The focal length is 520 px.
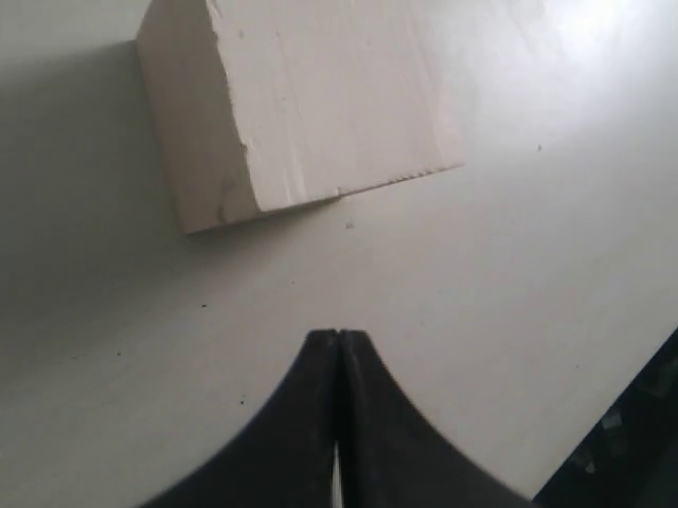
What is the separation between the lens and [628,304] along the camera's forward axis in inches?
13.77

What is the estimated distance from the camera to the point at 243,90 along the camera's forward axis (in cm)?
13.7

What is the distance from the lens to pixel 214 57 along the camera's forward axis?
0.138 metres

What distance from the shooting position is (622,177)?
1.181 feet

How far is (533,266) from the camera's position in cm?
30.7

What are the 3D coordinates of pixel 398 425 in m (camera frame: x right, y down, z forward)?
(0.009, 0.029, 0.079)

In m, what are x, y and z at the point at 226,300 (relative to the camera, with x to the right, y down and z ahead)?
(-0.045, 0.028, 0.212)

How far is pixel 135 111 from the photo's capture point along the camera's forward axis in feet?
0.660

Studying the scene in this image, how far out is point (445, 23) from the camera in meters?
0.290

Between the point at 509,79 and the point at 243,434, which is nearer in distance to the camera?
the point at 243,434

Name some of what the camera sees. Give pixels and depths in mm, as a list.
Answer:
- large pale wood cube [291,101]: 143 mm

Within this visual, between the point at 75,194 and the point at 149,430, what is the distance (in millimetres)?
90

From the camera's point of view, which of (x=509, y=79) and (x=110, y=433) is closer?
(x=110, y=433)

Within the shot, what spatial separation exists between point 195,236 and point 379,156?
90mm

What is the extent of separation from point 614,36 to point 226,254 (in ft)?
1.063

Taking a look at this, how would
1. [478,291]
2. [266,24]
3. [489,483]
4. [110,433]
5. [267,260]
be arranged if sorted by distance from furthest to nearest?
1. [478,291]
2. [267,260]
3. [110,433]
4. [266,24]
5. [489,483]

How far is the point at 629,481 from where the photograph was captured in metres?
0.329
